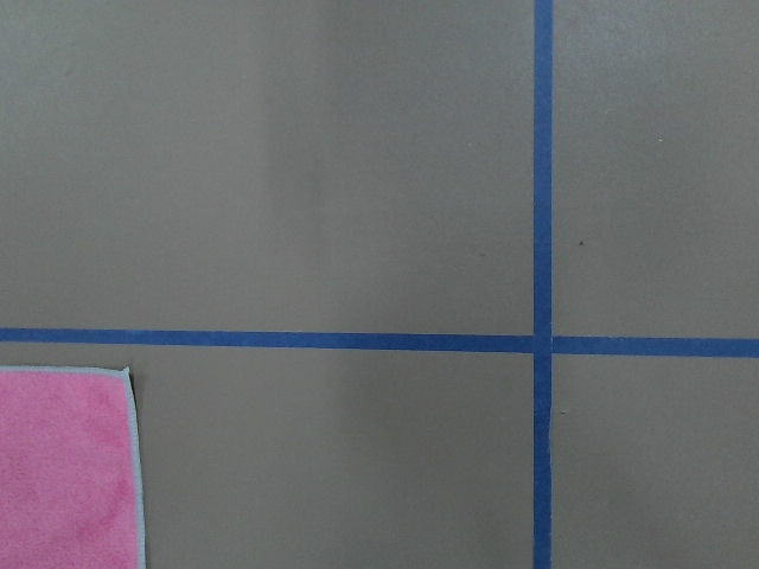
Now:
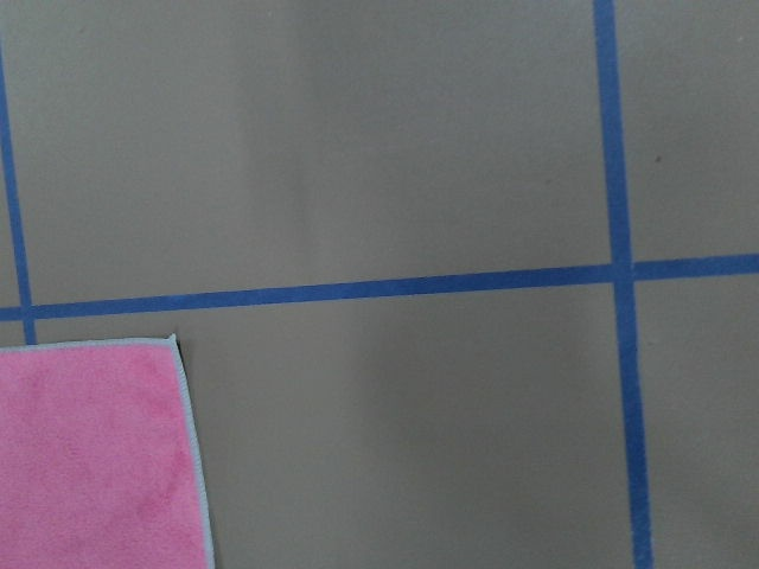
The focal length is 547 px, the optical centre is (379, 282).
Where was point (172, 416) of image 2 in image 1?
[119, 445]
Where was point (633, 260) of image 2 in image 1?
[553, 334]
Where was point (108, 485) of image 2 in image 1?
[52, 507]
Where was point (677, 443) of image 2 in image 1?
[585, 509]
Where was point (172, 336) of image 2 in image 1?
[126, 369]
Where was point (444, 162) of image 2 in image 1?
[389, 229]
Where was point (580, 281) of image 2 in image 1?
[505, 349]
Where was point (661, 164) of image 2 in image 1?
[583, 248]
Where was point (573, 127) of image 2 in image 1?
[507, 207]
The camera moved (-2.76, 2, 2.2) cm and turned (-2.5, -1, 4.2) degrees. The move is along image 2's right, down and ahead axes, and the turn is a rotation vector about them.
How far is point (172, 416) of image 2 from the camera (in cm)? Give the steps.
Match in image 1: (119, 445)
Lens distortion: small
Without the rotation = (119, 445) rotated by (2.5, 1, -4.2) degrees = (145, 436)
Shift in x = 145 - 172 = -27 px
Pixels from centre = 145 - 379 = -234 px
Depth = (focal length * move right - pixels from centre * move ahead) / shift = (547 * (-2.76) - (-234) * 2.2) / (-27) = (-1509.72 - (-514.8)) / (-27) = -994.92 / (-27) = 36.8 cm
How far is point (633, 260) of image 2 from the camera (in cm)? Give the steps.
Match in image 1: (553, 334)
Lens distortion: small
Without the rotation = (553, 334) rotated by (2.5, 1, -4.2) degrees = (566, 297)
Shift in x = 566 - 633 = -67 px
Pixels from centre = 566 - 379 = 187 px
Depth = (focal length * move right - pixels from centre * move ahead) / shift = (547 * (-2.76) - 187 * 2.2) / (-67) = (-1509.72 - 411.4) / (-67) = -1921.12 / (-67) = 28.7 cm
